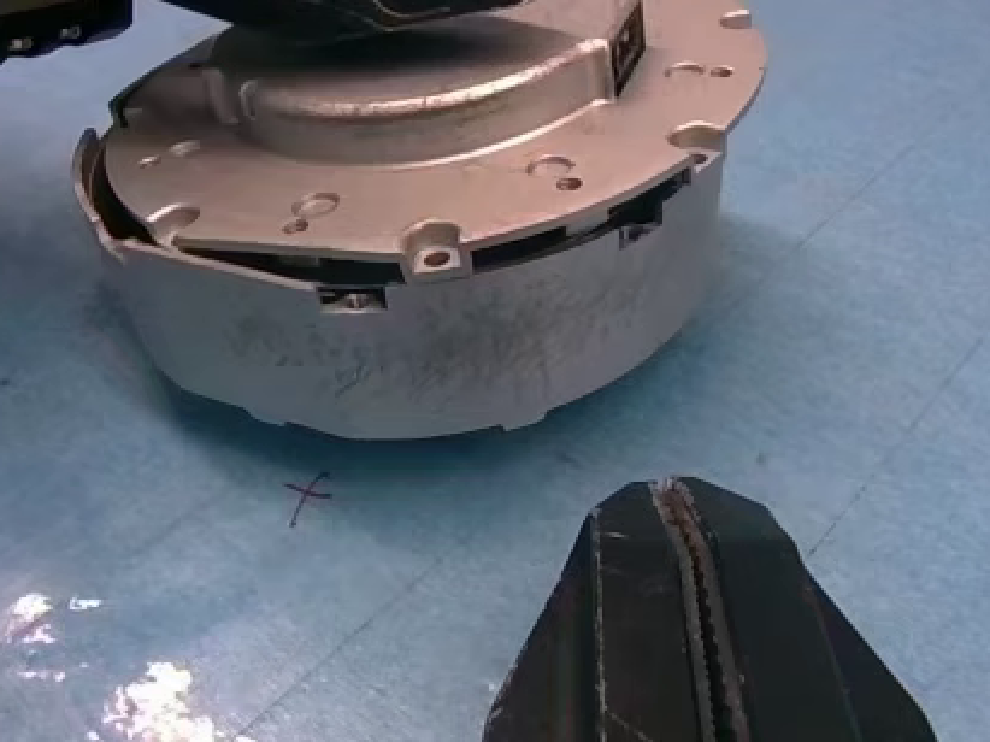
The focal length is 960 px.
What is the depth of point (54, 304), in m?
0.17
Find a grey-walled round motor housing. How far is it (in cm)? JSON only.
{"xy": [434, 230], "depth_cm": 10.8}
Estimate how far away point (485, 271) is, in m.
0.11
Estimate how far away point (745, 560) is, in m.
0.08
